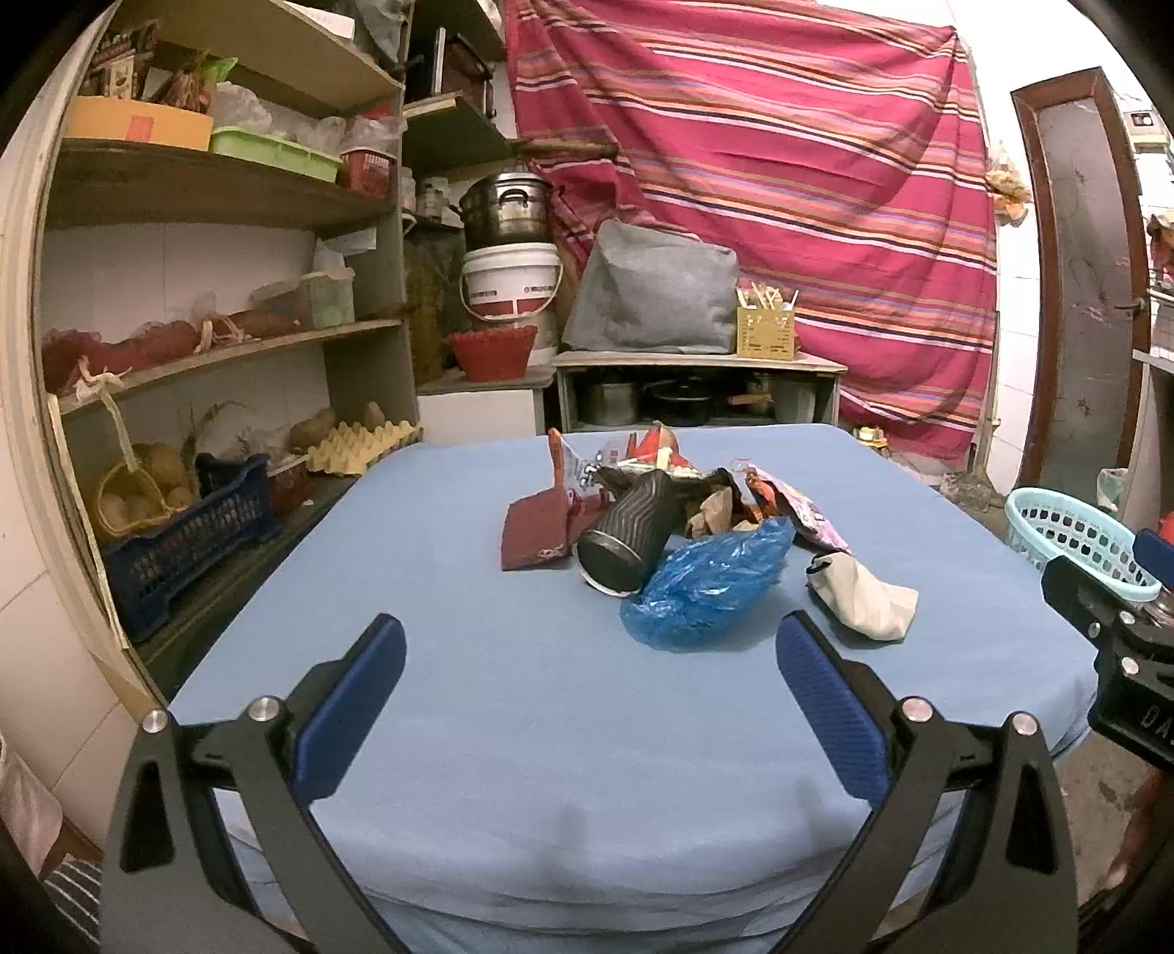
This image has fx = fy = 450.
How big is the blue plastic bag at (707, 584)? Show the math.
Actual span ≈ 11.0 cm
Opposite edges: (647, 644), (775, 518)
Span in the image = √((775 − 647)² + (644 − 518)²) = 180 px
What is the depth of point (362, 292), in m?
0.931
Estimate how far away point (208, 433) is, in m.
0.618
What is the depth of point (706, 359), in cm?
104.5
